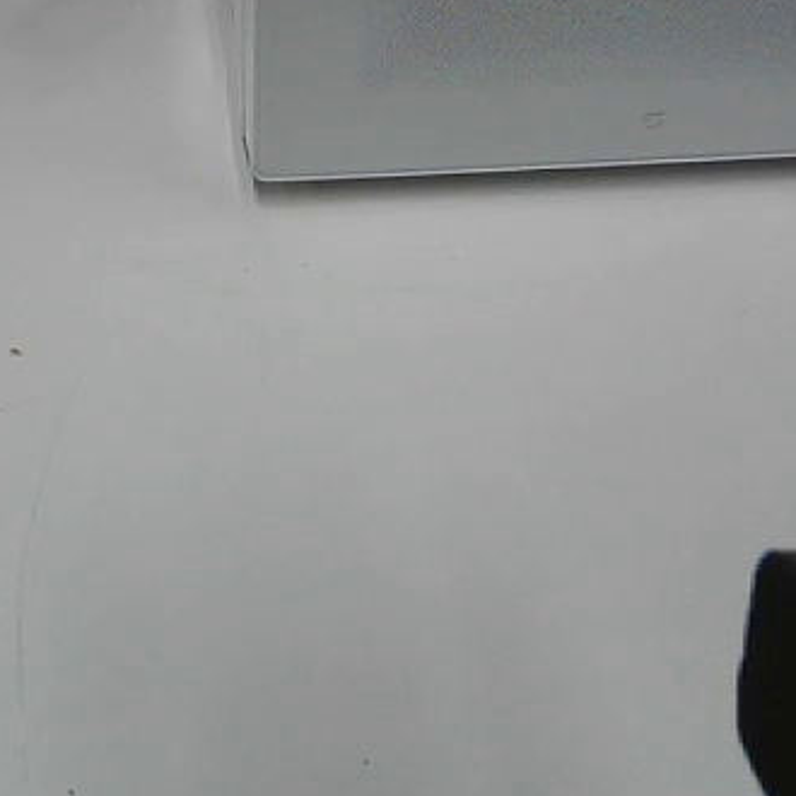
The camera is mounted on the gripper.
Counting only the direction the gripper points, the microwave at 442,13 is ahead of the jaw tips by 15.1 inches.
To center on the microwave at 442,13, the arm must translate right.
